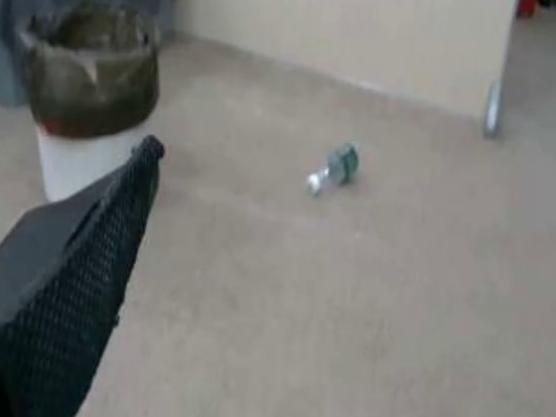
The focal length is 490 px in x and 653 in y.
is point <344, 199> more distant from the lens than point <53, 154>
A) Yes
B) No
A)
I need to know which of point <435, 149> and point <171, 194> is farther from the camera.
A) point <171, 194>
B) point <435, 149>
B)
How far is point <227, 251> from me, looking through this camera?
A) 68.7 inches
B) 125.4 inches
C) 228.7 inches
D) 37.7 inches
D)
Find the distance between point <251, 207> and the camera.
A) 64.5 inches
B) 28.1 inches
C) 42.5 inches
C)
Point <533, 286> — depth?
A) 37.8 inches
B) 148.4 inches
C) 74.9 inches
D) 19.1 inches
A)
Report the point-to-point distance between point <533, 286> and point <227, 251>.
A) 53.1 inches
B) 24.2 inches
B)
